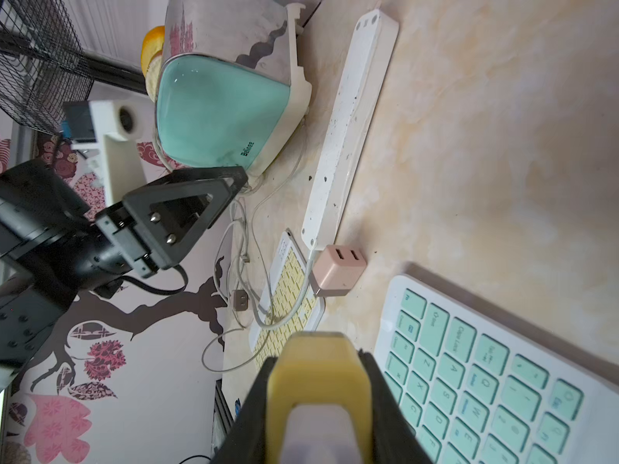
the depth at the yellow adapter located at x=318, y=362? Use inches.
2.8
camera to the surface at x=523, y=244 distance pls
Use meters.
0.145
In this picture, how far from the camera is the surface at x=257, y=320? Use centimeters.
45.0
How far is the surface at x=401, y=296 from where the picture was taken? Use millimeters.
207
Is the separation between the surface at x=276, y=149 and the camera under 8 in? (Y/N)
N
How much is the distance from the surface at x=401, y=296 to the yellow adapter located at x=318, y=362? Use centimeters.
15.4
